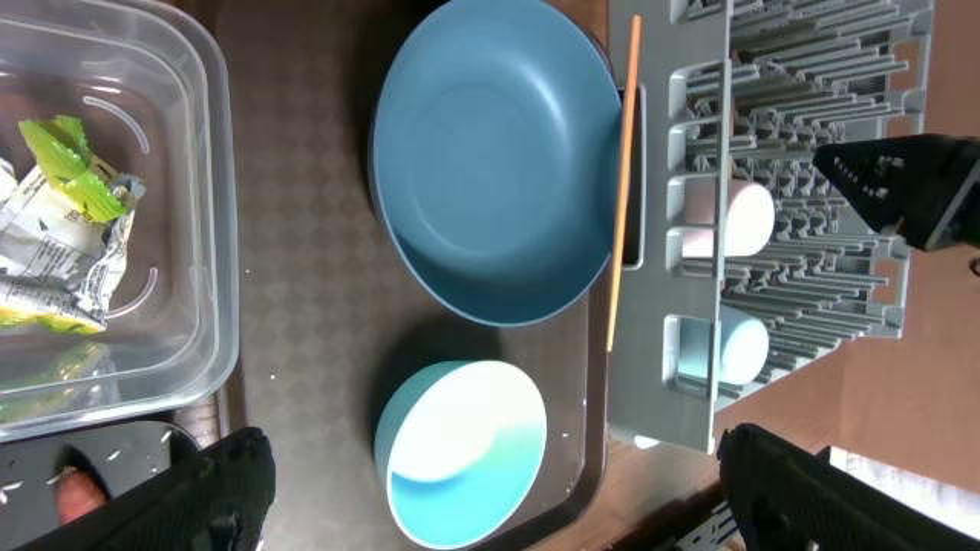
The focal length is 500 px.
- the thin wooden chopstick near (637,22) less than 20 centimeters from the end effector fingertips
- No
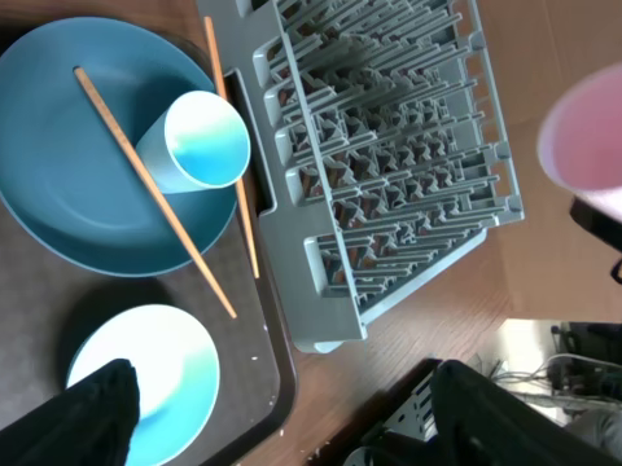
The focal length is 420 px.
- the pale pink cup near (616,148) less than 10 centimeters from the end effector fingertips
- No
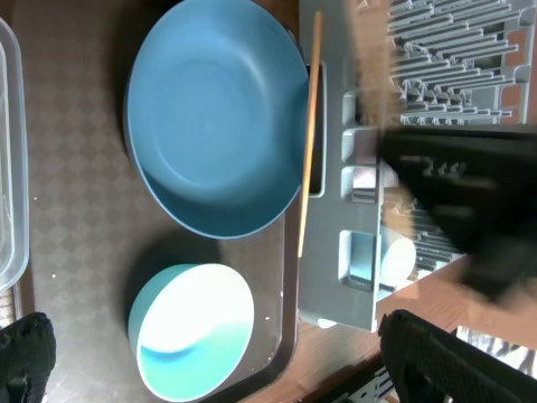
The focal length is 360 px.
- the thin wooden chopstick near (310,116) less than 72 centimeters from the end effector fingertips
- Yes
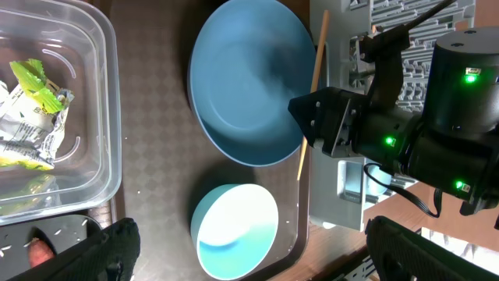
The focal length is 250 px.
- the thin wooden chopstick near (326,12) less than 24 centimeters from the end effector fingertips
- No
